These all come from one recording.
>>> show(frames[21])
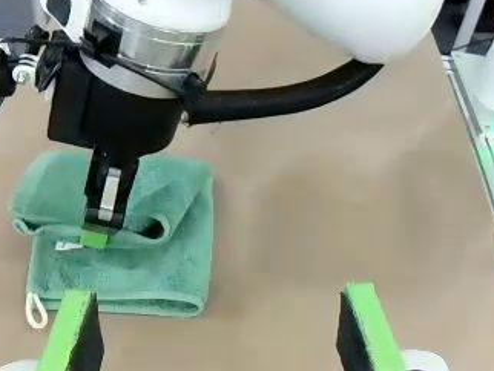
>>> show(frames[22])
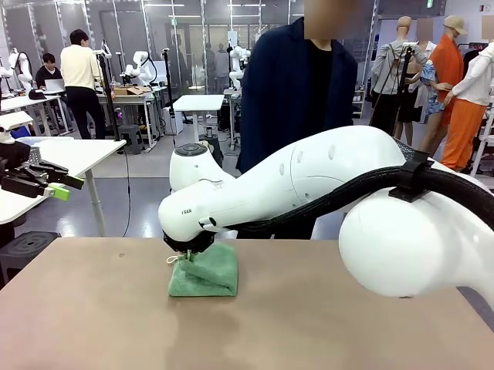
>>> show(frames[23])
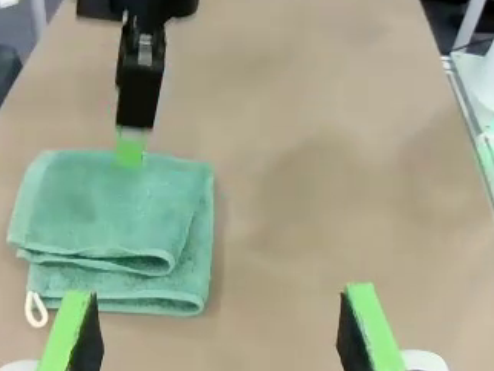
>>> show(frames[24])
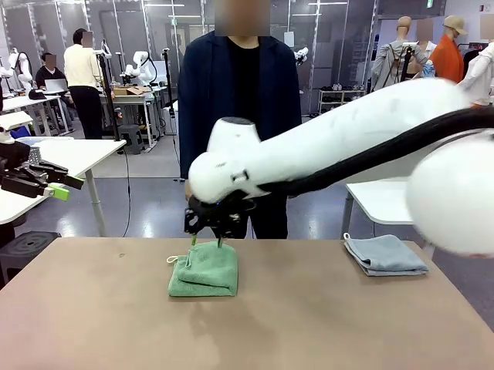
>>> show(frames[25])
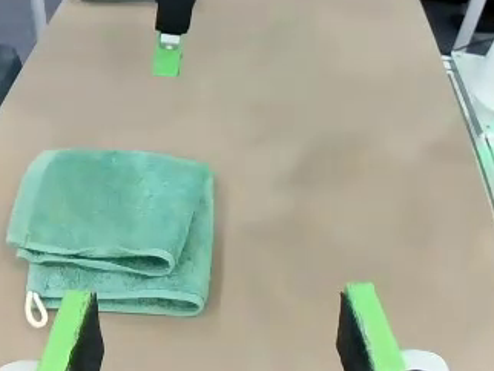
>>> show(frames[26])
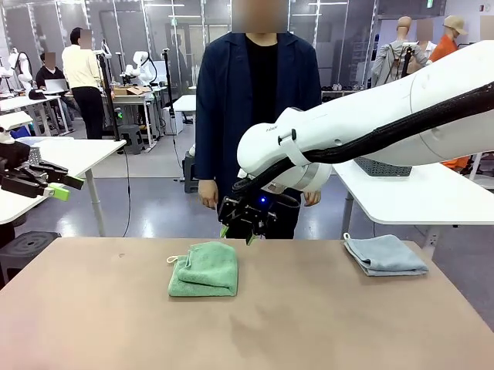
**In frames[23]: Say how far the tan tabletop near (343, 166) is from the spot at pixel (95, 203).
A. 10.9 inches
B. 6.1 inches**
A. 10.9 inches

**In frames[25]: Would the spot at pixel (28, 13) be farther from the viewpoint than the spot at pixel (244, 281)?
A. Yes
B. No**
A. Yes

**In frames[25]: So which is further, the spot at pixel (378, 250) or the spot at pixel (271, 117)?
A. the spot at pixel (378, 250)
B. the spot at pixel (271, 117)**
B. the spot at pixel (271, 117)

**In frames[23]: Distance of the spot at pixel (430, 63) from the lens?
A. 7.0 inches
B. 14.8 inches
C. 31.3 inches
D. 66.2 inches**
C. 31.3 inches

